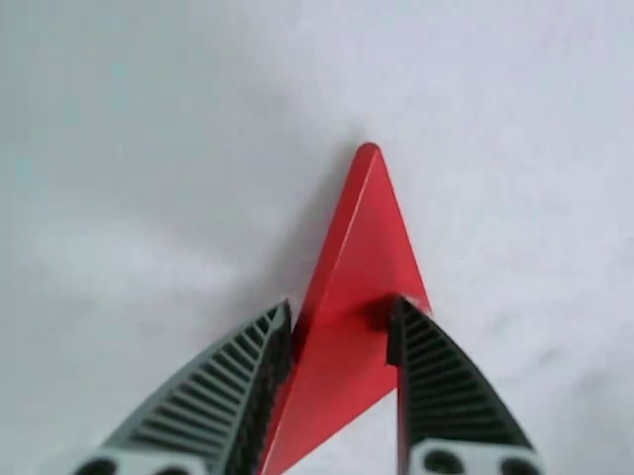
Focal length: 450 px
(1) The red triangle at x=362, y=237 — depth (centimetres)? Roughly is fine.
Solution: I'd say 11 cm.
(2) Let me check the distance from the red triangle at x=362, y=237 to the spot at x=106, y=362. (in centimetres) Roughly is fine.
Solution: Just about 9 cm.
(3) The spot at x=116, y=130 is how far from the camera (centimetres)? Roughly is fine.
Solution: I'd estimate 11 cm.
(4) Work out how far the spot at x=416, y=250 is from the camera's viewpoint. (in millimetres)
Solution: About 127 mm.
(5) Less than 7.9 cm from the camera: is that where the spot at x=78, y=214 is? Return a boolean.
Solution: false
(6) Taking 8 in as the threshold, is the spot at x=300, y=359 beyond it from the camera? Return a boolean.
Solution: false
